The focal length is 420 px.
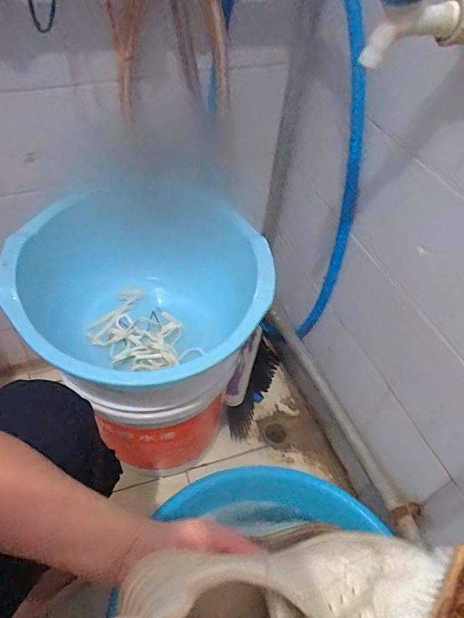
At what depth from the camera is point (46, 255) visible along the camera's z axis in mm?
615

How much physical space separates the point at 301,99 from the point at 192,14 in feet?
0.69

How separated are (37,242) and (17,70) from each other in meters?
0.23

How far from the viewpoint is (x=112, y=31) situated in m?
0.58

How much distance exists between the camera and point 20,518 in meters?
0.30

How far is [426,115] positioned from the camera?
50.0cm

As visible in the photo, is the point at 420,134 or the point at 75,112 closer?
the point at 420,134

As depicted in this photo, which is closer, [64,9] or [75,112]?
[64,9]

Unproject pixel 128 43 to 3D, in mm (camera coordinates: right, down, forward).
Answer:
(-144, -356, 605)

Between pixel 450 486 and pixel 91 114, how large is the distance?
29.43 inches

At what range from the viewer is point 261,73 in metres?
0.71

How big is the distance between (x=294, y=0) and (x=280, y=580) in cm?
71.2

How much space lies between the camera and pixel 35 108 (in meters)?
0.63

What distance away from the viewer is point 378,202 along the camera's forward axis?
61.1cm

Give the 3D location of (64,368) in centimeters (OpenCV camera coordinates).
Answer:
(-19.8, 7.2, 47.8)

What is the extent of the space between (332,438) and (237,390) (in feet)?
0.71

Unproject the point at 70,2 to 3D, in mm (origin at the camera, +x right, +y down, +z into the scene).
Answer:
(-190, -350, 513)

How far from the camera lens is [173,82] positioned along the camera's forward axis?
0.67m

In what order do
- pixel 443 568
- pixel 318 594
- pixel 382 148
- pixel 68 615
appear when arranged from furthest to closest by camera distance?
pixel 68 615
pixel 382 148
pixel 443 568
pixel 318 594

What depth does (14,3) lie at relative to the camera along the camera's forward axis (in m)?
0.56

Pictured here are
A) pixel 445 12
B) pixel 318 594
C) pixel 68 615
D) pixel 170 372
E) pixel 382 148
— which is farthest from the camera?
pixel 68 615

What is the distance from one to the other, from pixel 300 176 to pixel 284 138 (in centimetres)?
7.1
